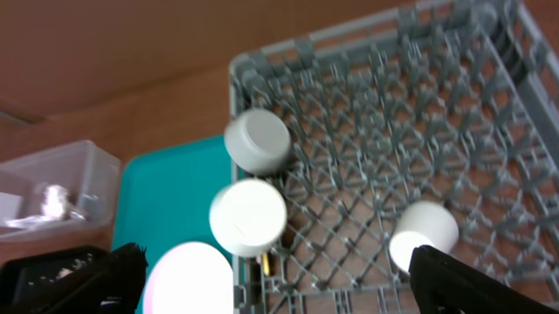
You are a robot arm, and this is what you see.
- fingertips → the white cup seen at (428,226) (inches): 12.6
